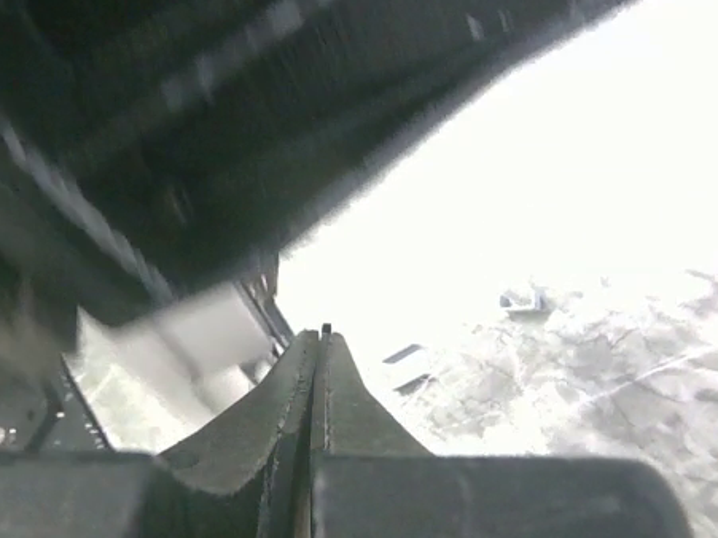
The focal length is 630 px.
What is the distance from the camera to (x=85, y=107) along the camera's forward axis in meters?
0.062

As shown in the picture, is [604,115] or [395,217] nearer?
[604,115]

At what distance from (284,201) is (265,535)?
0.137 feet

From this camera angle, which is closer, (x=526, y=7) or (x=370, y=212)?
(x=526, y=7)

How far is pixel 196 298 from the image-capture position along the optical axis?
75 millimetres

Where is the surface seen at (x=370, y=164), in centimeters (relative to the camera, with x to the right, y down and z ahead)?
(0.1, -1.4, 8.2)

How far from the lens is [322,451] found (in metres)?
0.080

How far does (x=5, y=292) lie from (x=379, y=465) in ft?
0.171

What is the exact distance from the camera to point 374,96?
0.079m

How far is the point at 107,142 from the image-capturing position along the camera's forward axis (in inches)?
2.46

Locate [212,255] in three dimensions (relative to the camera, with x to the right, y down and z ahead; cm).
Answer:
(-1.8, -0.2, 7.6)

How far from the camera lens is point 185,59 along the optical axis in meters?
0.067

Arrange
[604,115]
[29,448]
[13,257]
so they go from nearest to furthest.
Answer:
1. [13,257]
2. [604,115]
3. [29,448]

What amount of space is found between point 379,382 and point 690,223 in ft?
0.416

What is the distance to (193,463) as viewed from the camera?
0.236 ft

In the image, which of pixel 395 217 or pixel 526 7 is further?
pixel 395 217

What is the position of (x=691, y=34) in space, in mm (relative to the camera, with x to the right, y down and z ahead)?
(115, -81, 217)

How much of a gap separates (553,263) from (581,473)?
8.01 inches

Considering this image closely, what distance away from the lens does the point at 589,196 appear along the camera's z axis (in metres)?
0.225

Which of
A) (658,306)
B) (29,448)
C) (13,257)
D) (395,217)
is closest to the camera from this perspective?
(13,257)

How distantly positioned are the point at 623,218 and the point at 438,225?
0.228 feet

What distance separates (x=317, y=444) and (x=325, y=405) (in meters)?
0.016

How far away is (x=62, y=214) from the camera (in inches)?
2.34
